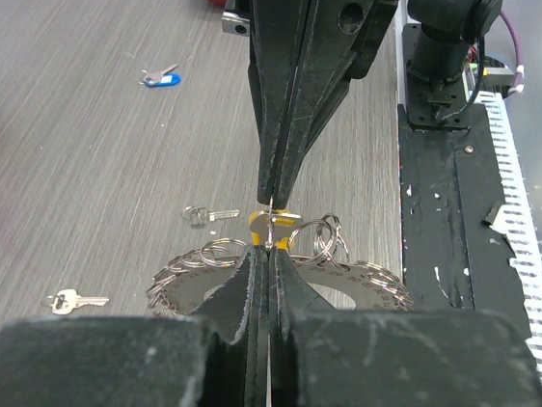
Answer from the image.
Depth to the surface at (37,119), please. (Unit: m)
about 0.499 m
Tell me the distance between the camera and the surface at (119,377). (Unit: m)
about 0.031 m
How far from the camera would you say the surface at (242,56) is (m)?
about 0.539 m
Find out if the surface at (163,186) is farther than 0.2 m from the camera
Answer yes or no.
yes
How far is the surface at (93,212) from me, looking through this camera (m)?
about 0.413 m
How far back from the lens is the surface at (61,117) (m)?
about 0.498 m
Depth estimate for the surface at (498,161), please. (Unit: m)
about 0.411 m
